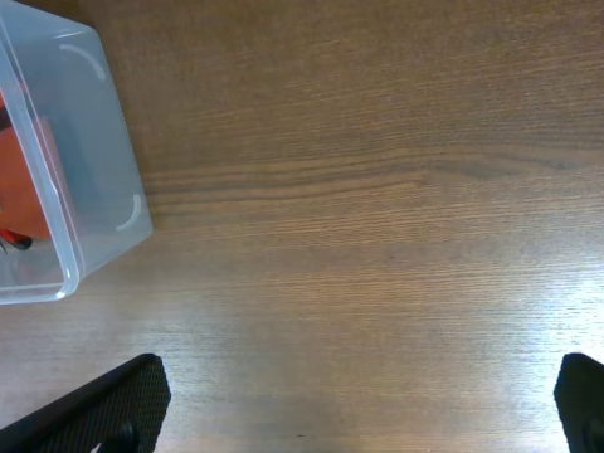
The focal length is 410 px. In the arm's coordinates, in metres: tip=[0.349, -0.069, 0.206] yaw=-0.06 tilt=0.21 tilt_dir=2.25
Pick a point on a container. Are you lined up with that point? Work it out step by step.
Container: pixel (39, 49)
Going straight down, the gripper lands at: (400, 194)
Offset right in the image ≈ -0.217 m
Offset up in the image ≈ 0.095 m
Image right, in the arm's axes = (cos(yaw), sin(yaw)) = (cos(-0.06), sin(-0.06)) = (0.998, -0.060)
Image up, in the arm's axes = (-sin(yaw), cos(yaw)) = (0.060, 0.998)
Move = offset right × image right + offset up × image up = -0.217 × (0.998, -0.060) + 0.095 × (0.060, 0.998) = (-0.211, 0.108) m
Target = tip + move = (0.349, -0.069) + (-0.211, 0.108) = (0.138, 0.039) m
Length of the move = √((-0.211)² + 0.108²) = 0.237 m
Lined up (within 0.02 m)? 0.237 ≥ 0.02, so no
